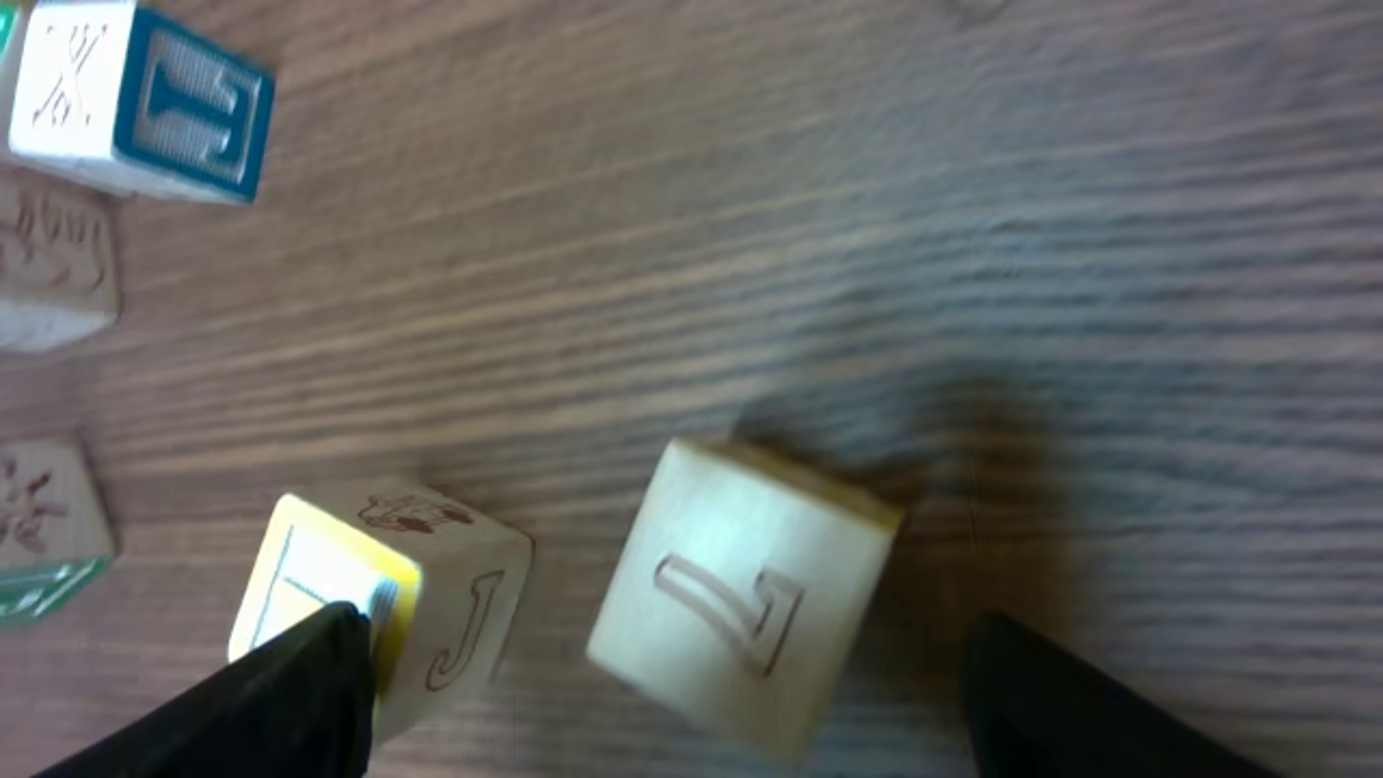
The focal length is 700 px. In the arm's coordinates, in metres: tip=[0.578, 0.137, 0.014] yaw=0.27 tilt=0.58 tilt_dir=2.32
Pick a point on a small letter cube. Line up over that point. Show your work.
Small letter cube: pixel (55, 530)
Where the gripper would land: (683, 643)
Gap right in the picture ≈ -0.151 m
Gap up in the picture ≈ 0.008 m
Picture right, in the arm's axes = (cos(yaw), sin(yaw)) = (cos(0.27), sin(0.27)) = (0.964, 0.267)
Picture up, in the arm's axes = (-sin(yaw), cos(yaw)) = (-0.267, 0.964)
Move = gap right * picture right + gap up * picture up = -0.151 * (0.964, 0.267) + 0.008 * (-0.267, 0.964) = (-0.148, -0.033) m
Goal = tip + move = (0.578, 0.137) + (-0.148, -0.033) = (0.430, 0.104) m
Distance to move = sqrt((-0.148)^2 + (-0.033)^2) = 0.152 m
Lined up before the move (within 0.02 m)? 0.152 >= 0.02, so no
